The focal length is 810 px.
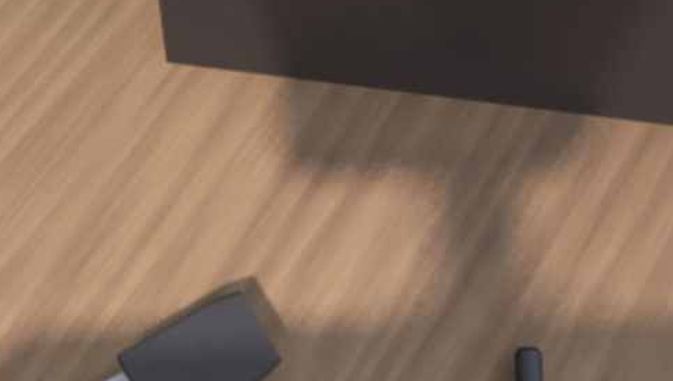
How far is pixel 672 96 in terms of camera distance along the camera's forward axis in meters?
0.177

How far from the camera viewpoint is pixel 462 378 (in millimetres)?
166

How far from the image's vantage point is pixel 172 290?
6.41 inches

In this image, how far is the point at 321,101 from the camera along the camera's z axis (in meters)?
0.181

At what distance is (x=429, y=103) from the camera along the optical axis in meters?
0.184

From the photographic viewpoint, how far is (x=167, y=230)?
166 millimetres

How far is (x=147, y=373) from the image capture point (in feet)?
0.469
